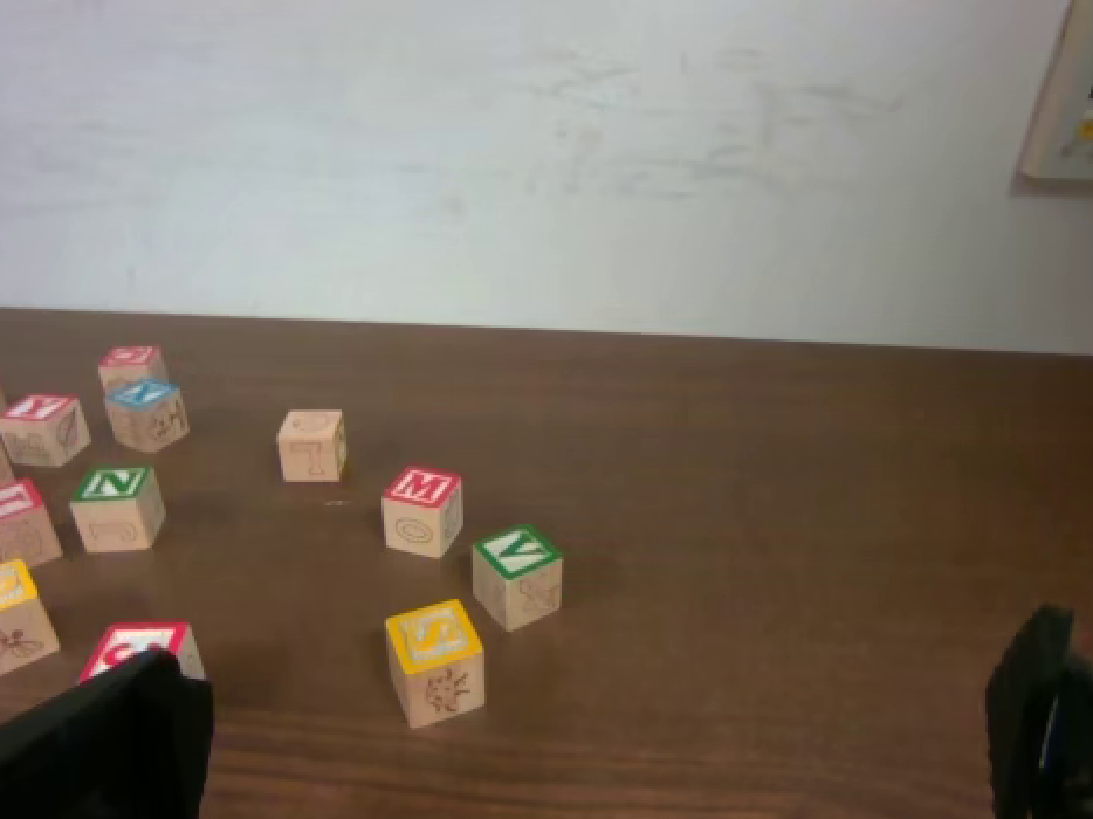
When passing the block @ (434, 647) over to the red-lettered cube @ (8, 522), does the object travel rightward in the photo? No.
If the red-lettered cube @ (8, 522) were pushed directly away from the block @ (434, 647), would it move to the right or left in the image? Left.
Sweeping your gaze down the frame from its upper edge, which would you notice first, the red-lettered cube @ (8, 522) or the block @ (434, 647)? The red-lettered cube.
